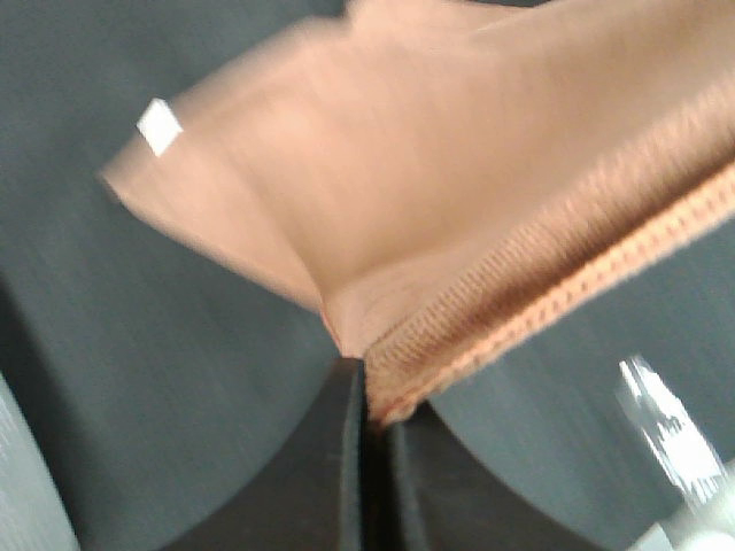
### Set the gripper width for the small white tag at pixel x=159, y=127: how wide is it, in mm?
28

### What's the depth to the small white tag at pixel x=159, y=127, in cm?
44.6

